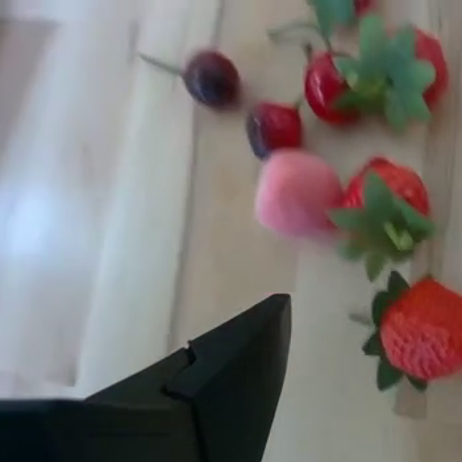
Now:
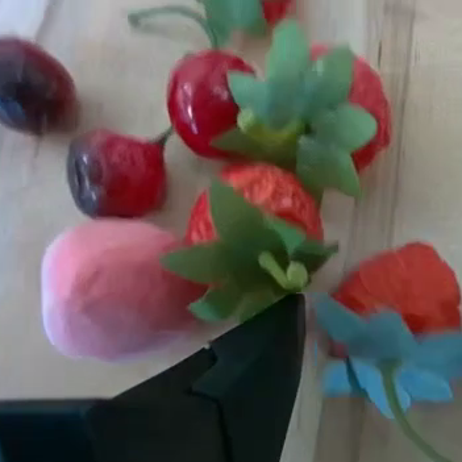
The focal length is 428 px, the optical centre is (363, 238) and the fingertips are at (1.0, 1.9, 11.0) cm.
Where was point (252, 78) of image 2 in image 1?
[350, 58]
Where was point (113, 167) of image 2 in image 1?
[273, 125]
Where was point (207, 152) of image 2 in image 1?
[331, 116]
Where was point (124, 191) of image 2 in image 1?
[280, 139]
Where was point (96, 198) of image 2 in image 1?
[265, 145]
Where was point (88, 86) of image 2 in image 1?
[247, 74]
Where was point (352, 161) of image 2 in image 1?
[423, 99]
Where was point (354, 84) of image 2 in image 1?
[418, 48]
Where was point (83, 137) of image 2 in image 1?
[254, 107]
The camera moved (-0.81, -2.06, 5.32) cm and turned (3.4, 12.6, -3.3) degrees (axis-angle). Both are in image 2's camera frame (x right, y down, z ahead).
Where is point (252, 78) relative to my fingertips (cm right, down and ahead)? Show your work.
In image 1: (350, 58)
Lens distortion: small, but the point shifts too little to triangulate reliably
Estimated depth ≈ 9.5 cm
Right of the camera = (x - centre x) · depth / focal length = (252 - 363) · 9.5 / 428 = -2.5 cm
Down from the camera = (y - centre y) · depth / focal length = (78 - 238) · 9.5 / 428 = -3.6 cm
From the fingertips = (right, down, depth) - fingertips = (-2.5, -3.6, 9.5) - (1.0, 1.9, 11.0) = (-3.5, -5.5, -1.5) cm
Between the fingers? no
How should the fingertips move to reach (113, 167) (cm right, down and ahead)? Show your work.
In image 1: (273, 125)
Lens distortion: small
Corrected for the turn = (273, 125) rotated by (-3.4, -12.6, 3.3) degrees = (177, 137)
Shift in x = 177 - 113 = 64 px
Pixels from centre = 177 - 363 = -186 px
Depth = (focal length · move right - pixels from centre · move ahead) / shift = (428 · (-0.81) - (-186) · 5.32) / 64 = (-346.68 - (-989.52)) / 64 = 642.84 / 64 = 10.0 cm
Right of the camera = (x - centre x) · depth / focal length = (113 - 363) · 10.0 / 428 = -5.8 cm
Down from the camera = (y - centre y) · depth / focal length = (167 - 238) · 10.0 / 428 = -1.7 cm
From the fingertips = (right, down, depth) - fingertips = (-5.8, -1.7, 10.0) - (1.0, 1.9, 11.0) = (-6.8, -3.6, -1.0) cm
Between the fingers? no
